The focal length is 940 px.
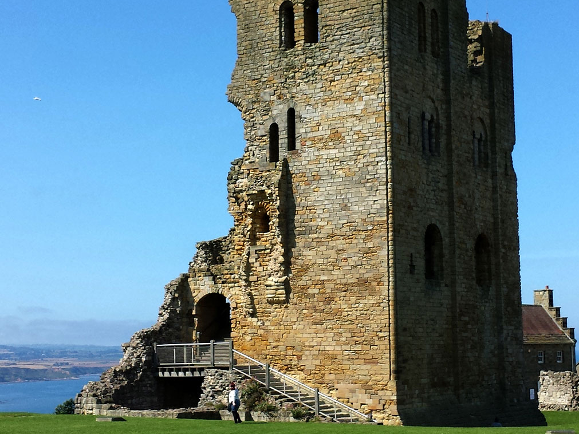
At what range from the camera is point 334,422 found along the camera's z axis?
29424 millimetres

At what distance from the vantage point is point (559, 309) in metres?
70.5

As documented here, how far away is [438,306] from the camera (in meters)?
34.6

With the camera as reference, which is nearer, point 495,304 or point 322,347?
point 322,347

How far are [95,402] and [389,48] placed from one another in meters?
16.8

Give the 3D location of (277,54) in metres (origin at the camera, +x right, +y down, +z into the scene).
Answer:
(-0.45, -6.15, 35.41)

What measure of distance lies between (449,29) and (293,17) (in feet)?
20.8

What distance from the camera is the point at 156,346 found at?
37.1 m

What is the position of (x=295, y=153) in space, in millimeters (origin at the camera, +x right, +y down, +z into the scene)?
(236, -2347, 34404)

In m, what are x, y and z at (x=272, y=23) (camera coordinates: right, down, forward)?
(-0.65, -7.39, 35.76)

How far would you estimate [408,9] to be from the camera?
112 ft

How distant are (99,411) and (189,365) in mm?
3837

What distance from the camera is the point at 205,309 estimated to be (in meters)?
39.1

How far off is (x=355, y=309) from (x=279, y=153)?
676cm

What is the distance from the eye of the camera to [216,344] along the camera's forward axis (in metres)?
35.2

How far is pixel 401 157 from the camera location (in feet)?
108

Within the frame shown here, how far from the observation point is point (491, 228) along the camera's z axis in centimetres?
3938

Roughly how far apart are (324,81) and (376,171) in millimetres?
4041

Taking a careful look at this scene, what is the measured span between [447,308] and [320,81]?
975cm
